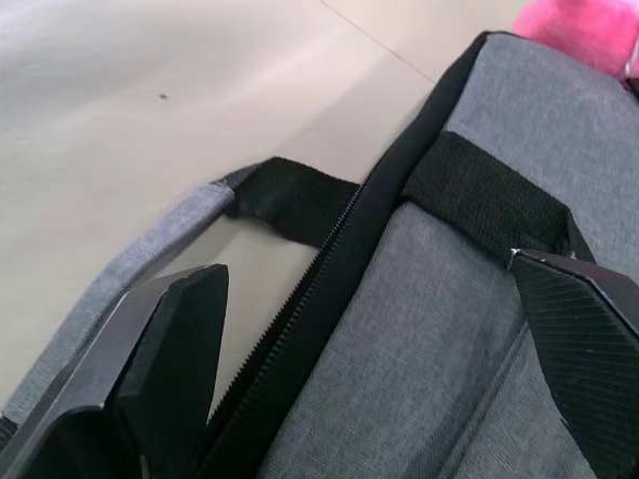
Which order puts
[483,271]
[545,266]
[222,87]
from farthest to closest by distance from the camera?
1. [222,87]
2. [483,271]
3. [545,266]

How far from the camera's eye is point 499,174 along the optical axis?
13.9cm

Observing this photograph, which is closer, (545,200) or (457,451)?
(457,451)

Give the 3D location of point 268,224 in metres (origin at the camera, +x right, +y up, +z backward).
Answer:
(-0.020, 0.006, -0.166)

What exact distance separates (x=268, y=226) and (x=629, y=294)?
121mm

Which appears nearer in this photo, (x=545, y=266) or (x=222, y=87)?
(x=545, y=266)

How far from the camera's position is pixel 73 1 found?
209 mm

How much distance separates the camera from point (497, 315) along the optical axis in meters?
0.113

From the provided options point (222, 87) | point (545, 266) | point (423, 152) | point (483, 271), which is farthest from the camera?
point (222, 87)

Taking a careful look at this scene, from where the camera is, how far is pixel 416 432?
9.3cm

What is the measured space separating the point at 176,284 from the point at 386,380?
0.168 feet

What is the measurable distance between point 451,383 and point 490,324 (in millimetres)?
20

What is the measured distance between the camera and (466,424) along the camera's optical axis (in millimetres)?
96

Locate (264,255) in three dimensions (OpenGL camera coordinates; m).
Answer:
(-0.021, -0.006, -0.162)

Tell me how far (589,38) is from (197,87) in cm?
18.2

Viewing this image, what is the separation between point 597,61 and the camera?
19.9 centimetres

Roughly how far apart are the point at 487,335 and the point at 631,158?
0.108 m

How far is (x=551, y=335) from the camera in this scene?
0.088m

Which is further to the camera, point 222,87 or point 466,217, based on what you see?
point 222,87

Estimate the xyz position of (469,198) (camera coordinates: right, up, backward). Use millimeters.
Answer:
(45, 12, -131)

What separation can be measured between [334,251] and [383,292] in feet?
0.054

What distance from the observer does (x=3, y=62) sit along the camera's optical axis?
18.1cm

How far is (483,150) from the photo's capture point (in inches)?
5.70
